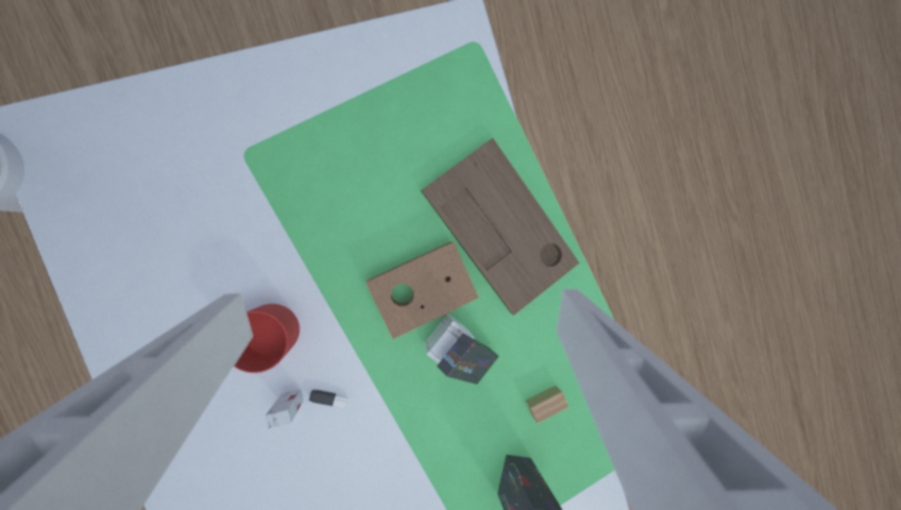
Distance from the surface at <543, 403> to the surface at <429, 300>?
8 inches
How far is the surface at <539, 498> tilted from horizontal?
90 deg
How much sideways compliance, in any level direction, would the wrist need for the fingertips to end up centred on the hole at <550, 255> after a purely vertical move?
8 inches
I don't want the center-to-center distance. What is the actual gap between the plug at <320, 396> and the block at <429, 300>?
4 inches
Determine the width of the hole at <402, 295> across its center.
1 inch
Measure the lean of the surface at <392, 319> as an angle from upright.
90 deg
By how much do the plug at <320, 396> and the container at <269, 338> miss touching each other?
2 inches
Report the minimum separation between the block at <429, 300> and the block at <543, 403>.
6 inches
